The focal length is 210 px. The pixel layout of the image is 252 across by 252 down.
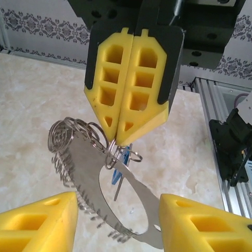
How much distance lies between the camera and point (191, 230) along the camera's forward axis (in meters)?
0.063

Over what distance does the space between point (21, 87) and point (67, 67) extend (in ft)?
0.552

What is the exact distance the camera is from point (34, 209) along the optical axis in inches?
2.87

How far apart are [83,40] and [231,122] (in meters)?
0.539

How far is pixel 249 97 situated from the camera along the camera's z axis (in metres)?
0.466

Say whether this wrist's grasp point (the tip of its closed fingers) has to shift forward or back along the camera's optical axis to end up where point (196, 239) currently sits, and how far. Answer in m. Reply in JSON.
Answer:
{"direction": "back", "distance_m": 0.035}

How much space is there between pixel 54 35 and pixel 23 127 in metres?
0.376

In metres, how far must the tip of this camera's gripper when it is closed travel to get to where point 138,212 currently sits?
0.375

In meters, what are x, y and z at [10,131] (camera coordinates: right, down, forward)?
(-0.286, 0.014, 0.495)

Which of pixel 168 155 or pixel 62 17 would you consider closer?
pixel 168 155

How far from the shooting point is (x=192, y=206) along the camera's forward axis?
0.256 ft

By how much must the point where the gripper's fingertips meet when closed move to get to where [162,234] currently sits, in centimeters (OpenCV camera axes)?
(1.9, 1.2, -0.5)

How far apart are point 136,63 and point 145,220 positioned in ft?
1.286

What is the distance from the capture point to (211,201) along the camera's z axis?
0.487 meters

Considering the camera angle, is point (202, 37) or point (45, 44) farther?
point (45, 44)

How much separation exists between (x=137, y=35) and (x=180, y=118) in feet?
1.817

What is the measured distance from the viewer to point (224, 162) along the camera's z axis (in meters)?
0.554

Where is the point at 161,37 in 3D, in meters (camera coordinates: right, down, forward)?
(0.019, -0.046, 0.108)

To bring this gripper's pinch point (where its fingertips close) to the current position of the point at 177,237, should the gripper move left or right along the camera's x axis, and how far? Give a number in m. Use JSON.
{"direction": "right", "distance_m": 0.021}

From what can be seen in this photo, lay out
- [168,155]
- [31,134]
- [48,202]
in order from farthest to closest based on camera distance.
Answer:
[168,155] → [31,134] → [48,202]

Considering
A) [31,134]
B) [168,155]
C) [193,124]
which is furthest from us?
[193,124]

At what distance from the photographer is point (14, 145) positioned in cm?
47.5

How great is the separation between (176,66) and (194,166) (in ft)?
1.566

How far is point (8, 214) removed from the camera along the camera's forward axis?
6.9 cm

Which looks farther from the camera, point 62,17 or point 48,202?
point 62,17

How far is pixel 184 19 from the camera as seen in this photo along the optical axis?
0.130m

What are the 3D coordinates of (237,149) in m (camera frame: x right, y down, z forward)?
(0.288, 0.062, 0.542)
